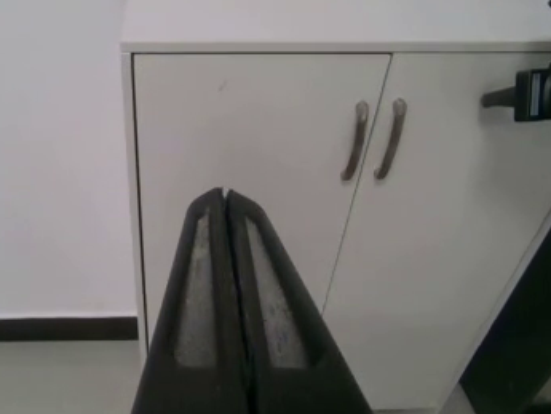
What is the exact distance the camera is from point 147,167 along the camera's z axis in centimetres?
48.2

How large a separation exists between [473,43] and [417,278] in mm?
287

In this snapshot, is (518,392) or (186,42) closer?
(186,42)

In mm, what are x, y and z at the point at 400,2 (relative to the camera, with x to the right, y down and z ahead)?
(118, -201, 555)

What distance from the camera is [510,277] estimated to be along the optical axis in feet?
2.25

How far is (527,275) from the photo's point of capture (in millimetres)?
863

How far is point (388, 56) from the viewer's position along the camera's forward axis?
0.47 meters

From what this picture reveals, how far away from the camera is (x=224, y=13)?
48.5 cm

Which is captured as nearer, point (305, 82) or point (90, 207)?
point (305, 82)

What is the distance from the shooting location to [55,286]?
90.0 centimetres

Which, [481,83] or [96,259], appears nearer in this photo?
[481,83]

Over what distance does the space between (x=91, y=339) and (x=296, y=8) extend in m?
0.75

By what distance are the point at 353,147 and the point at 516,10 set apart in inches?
8.25

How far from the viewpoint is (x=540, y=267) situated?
84.0cm

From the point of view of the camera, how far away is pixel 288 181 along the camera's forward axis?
20.96 inches

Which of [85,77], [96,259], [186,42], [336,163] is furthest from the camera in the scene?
[96,259]

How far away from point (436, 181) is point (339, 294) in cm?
17.9

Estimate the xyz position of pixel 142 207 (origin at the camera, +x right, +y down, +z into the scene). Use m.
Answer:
(-0.132, 0.000, 0.506)

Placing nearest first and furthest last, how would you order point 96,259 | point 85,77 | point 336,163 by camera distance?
1. point 336,163
2. point 85,77
3. point 96,259

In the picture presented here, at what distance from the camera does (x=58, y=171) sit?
76.0 cm

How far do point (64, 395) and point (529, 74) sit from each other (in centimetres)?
85.3

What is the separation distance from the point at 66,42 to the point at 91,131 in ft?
0.43

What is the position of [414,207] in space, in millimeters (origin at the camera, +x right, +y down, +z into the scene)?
(142, 1, 588)
